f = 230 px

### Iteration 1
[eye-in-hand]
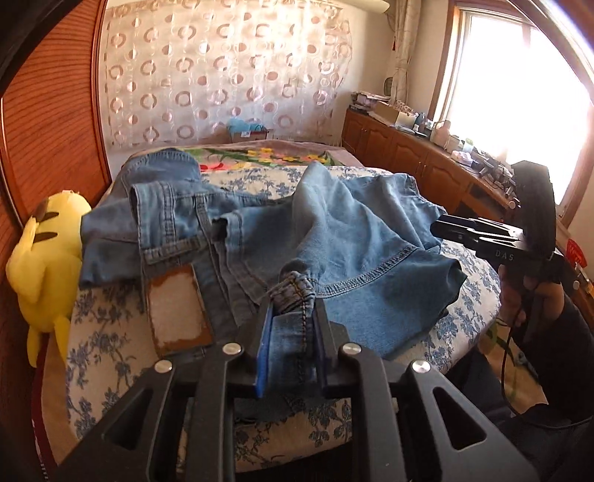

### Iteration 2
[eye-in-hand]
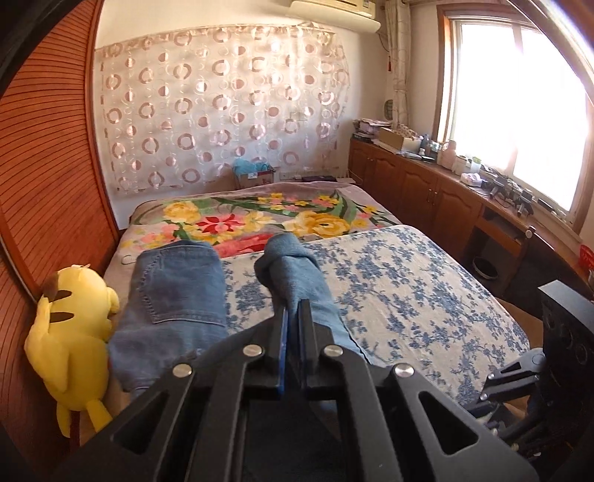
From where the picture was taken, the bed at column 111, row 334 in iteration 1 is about 16.9 centimetres away.
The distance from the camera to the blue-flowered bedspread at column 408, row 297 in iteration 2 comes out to 37.1 centimetres.
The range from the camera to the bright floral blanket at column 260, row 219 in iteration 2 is 113.3 centimetres.
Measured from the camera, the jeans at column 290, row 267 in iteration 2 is 13.8 centimetres away.
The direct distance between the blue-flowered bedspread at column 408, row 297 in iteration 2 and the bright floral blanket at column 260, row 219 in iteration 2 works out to 88.2 centimetres.
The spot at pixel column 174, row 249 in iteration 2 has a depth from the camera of 34.0 centimetres.
